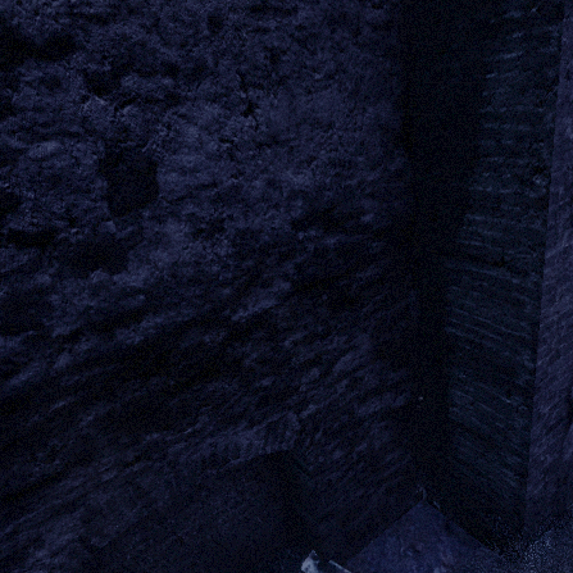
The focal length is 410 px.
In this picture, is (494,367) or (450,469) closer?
(494,367)

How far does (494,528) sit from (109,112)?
3507mm

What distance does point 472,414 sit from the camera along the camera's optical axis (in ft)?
9.13

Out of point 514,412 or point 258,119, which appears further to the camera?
point 514,412

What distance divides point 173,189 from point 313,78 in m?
0.88

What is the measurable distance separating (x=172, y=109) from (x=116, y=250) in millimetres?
606

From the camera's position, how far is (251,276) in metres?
2.04

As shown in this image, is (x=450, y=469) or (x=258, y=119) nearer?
(x=258, y=119)

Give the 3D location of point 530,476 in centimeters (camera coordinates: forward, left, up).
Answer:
(257, -153, -120)

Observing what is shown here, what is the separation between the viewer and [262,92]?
1.89 meters

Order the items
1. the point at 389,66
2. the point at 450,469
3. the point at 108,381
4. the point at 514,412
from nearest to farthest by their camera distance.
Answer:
the point at 108,381, the point at 389,66, the point at 514,412, the point at 450,469

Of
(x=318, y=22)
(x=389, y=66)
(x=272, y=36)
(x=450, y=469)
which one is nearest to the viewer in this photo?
(x=272, y=36)

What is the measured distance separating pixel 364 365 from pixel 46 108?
7.09ft

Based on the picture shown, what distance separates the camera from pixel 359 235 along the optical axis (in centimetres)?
242

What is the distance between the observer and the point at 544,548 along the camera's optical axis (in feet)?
8.89

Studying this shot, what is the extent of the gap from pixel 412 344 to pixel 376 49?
1829mm

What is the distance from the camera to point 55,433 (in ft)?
5.34

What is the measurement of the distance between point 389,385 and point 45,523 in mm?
2173

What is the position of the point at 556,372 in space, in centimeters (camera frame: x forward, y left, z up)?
(245, -159, -51)

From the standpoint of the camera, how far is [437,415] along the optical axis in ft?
10.0

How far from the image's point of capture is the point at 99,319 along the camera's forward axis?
5.42 feet

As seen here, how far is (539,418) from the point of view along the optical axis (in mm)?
2456

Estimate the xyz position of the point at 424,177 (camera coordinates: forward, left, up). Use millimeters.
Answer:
(2568, -828, 646)
